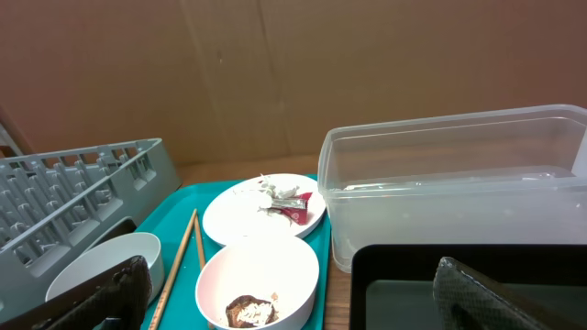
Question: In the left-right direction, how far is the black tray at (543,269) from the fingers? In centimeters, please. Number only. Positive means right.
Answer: 22.4

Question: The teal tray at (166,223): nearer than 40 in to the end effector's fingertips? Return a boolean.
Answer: True

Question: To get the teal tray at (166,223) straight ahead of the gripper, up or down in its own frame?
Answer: down

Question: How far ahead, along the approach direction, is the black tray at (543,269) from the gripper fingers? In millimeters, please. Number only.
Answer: 130

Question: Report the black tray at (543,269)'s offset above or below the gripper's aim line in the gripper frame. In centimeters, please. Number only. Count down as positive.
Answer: 12.5

